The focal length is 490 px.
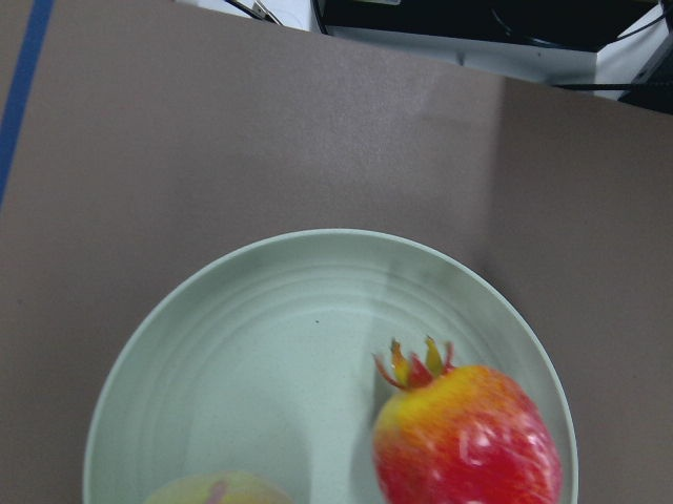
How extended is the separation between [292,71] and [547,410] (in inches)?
8.84

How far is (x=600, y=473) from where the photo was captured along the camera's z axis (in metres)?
0.267

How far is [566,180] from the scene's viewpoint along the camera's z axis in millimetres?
280

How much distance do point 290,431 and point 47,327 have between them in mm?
134

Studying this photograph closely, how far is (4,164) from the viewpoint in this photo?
25.0 cm

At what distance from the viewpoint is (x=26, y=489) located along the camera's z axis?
23.8cm

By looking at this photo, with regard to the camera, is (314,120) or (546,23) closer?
(314,120)

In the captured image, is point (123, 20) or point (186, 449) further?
point (123, 20)

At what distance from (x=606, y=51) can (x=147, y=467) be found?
17.37 inches

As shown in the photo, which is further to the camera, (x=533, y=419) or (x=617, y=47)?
(x=617, y=47)

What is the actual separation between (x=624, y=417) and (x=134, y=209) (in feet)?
0.957

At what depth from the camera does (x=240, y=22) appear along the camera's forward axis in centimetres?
26.9

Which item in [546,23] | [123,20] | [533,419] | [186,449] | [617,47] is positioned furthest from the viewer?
[617,47]

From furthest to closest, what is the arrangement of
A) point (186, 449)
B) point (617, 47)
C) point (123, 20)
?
point (617, 47), point (123, 20), point (186, 449)

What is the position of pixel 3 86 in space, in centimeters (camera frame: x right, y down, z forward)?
(-17.5, -8.6, 25.3)

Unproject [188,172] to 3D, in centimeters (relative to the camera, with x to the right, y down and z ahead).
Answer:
(-7.9, -4.2, 25.9)

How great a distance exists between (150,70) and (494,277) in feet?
0.720

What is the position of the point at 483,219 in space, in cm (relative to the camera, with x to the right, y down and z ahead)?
(8.2, -1.7, 27.3)

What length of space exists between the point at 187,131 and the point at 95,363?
0.130 metres

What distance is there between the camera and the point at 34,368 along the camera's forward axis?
24.3 centimetres

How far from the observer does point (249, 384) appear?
247mm

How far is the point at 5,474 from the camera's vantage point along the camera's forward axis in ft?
0.779

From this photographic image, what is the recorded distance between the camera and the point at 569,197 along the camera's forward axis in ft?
0.915
